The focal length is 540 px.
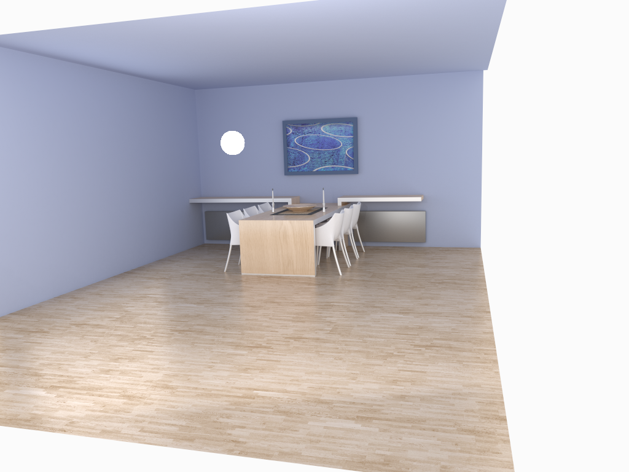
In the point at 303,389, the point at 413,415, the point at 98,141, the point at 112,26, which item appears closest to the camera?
the point at 413,415

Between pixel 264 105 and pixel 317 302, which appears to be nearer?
pixel 317 302

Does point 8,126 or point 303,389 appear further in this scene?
point 8,126

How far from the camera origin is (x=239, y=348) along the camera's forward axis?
173 inches

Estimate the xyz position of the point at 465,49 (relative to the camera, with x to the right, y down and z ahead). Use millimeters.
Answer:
(1784, -2197, 6420)

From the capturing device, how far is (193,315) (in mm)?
5358

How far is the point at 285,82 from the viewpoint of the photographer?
8.87 metres

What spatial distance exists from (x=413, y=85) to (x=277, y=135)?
2368mm

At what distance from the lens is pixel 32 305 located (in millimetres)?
5913

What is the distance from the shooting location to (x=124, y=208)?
24.6ft

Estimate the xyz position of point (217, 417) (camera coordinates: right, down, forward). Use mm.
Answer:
(-580, 1081, 3245)

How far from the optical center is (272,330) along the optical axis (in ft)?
15.9

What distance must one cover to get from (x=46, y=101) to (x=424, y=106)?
209 inches

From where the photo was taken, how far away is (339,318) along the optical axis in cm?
511

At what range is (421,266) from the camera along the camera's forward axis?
7.31 meters

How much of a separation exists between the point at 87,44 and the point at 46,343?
2979mm

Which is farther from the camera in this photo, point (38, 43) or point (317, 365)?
point (38, 43)

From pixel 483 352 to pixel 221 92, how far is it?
22.3 ft

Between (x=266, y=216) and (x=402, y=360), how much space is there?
3754 mm

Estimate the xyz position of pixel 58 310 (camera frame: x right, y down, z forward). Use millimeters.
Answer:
(-2670, 779, 5684)

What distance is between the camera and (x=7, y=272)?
5.59 meters

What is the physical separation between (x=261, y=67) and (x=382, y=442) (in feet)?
18.3

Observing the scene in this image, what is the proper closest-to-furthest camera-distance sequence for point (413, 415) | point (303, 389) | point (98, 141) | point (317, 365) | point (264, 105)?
point (413, 415) → point (303, 389) → point (317, 365) → point (98, 141) → point (264, 105)
